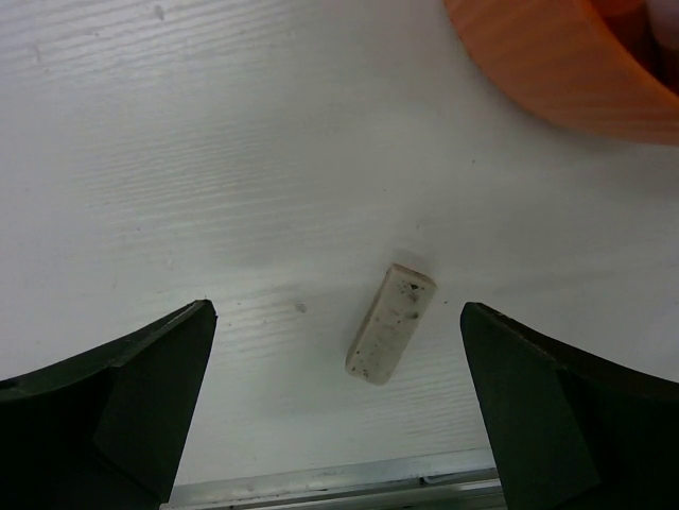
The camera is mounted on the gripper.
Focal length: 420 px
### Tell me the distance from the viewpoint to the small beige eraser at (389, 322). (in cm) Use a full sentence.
The small beige eraser at (389, 322) appears at a camera distance of 17.6 centimetres.

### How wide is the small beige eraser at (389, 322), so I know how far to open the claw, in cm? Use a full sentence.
A gripper closing on the small beige eraser at (389, 322) needs an opening of about 2.1 centimetres.

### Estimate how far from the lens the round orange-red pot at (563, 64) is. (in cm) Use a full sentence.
Looking through the camera, the round orange-red pot at (563, 64) is about 9.4 centimetres away.

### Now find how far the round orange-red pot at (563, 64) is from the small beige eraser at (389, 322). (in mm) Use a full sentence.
The actual distance between the small beige eraser at (389, 322) and the round orange-red pot at (563, 64) is close to 113 millimetres.

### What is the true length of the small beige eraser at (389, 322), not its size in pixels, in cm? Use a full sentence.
Based on the photo, the length of the small beige eraser at (389, 322) is estimated at 5.3 centimetres.

